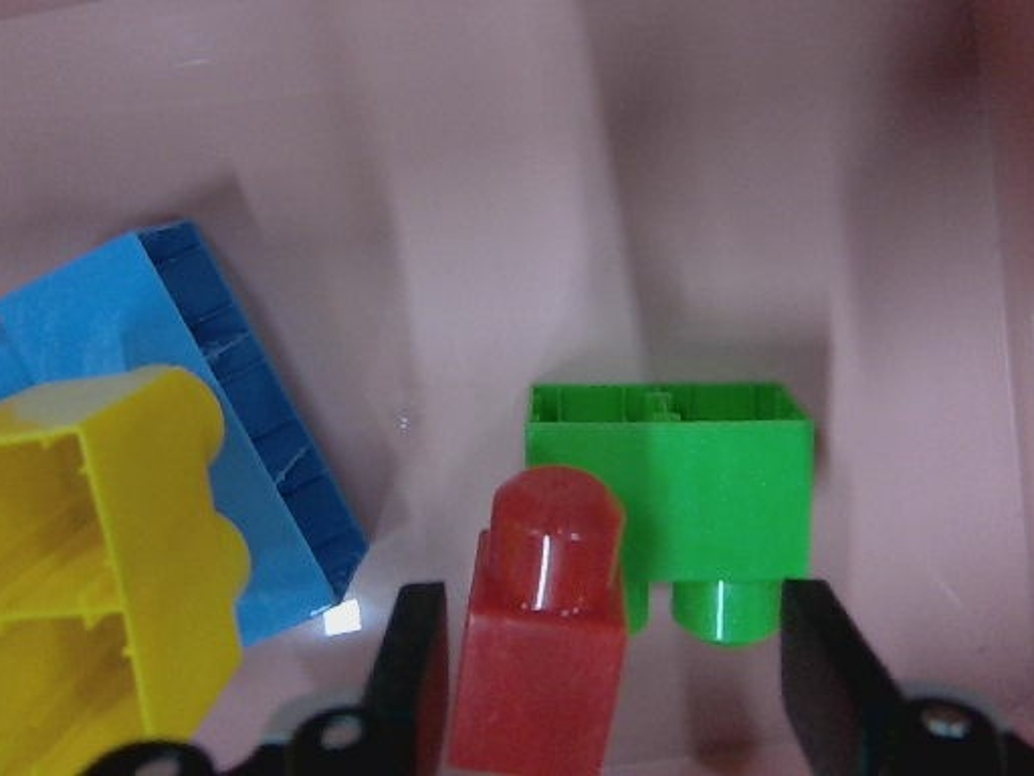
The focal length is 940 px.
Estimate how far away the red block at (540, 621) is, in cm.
17.8
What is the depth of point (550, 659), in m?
0.18
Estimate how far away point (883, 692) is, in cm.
11.7
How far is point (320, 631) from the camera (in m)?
0.27
